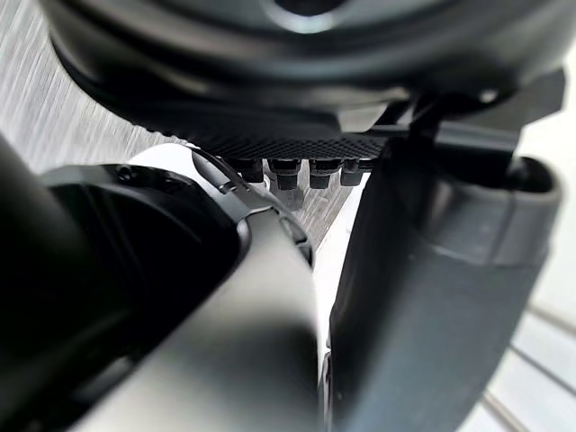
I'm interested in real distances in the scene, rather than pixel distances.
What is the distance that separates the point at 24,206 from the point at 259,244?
0.064 m

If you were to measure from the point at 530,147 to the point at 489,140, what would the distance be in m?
0.310

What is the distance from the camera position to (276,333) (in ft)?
0.227

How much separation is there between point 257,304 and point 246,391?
22 mm

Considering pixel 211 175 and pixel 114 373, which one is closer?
pixel 114 373

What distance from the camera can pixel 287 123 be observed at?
59 mm

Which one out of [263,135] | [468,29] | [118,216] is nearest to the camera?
[468,29]

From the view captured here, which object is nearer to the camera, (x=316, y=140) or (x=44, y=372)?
(x=44, y=372)

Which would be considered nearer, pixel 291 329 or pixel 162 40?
pixel 162 40

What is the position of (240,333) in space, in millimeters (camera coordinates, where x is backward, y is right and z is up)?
(-63, -14, -24)

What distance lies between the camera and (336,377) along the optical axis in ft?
0.222

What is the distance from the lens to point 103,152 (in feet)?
1.721

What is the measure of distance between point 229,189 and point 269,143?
77 mm

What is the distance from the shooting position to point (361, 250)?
63 millimetres

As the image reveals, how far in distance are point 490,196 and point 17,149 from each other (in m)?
0.752

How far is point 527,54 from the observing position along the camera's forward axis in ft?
0.138

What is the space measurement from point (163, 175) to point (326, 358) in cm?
10.5

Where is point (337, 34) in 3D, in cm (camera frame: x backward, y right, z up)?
(-4.3, 0.6, 3.1)

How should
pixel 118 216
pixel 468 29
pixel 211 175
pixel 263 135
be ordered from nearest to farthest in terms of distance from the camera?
pixel 468 29 < pixel 263 135 < pixel 118 216 < pixel 211 175

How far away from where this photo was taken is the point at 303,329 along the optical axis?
0.077 metres

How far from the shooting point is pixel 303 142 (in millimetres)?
75

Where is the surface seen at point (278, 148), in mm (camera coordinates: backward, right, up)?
(-80, -7, 24)

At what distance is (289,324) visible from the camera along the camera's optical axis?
7.4 centimetres
